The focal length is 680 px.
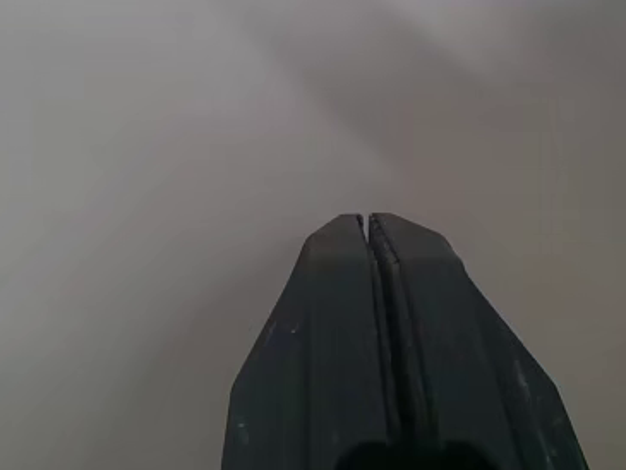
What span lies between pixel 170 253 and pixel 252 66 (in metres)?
0.04

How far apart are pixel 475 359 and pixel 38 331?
57 millimetres

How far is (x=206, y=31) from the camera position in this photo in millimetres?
122

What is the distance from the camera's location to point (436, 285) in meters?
0.07

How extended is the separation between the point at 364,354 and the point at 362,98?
0.07 meters

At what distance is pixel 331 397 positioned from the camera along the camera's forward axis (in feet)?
0.20

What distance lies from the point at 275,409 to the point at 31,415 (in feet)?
0.13

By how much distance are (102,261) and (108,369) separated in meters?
0.02

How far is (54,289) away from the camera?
0.09 meters

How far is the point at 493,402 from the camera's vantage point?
0.205 ft

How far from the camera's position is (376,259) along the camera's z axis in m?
0.08

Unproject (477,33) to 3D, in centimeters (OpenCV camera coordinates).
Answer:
(3.6, -4.4, 14.6)

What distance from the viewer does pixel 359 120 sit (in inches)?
4.84

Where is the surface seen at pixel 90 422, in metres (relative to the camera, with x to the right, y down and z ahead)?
(-0.028, 0.023, 0.085)

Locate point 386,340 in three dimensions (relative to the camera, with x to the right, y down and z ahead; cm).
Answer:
(0.7, 1.0, 6.8)

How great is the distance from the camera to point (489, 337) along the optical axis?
0.07m

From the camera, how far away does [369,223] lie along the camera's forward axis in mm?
91
